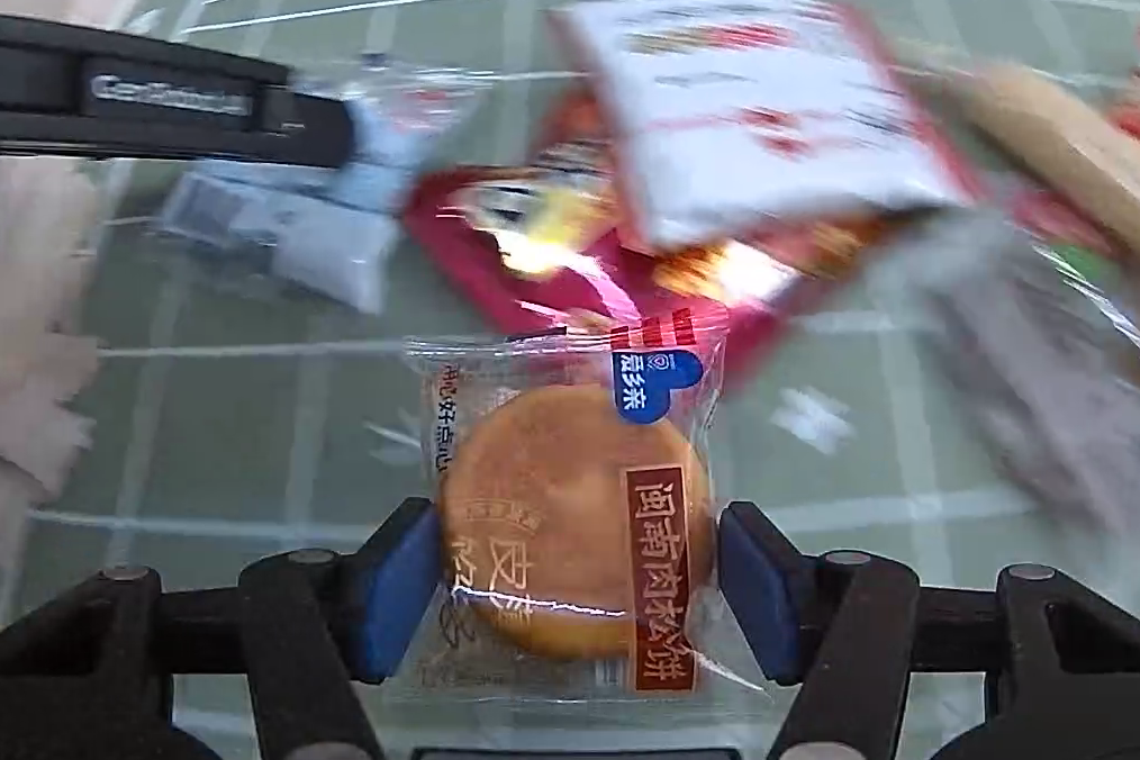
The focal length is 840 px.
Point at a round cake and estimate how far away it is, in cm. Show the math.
Pixel: (536, 487)
Endpoints: (474, 608), (675, 427)
Size in the image = sqrt((675 - 474)**2 + (608 - 427)**2) = 270 px
True size ~ 4.1 cm
Depth = focal length * true size / size in the image = 840 * 4.1 / 270 = 12.8 cm
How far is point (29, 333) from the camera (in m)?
0.22
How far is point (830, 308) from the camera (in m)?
0.21
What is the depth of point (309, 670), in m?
0.07
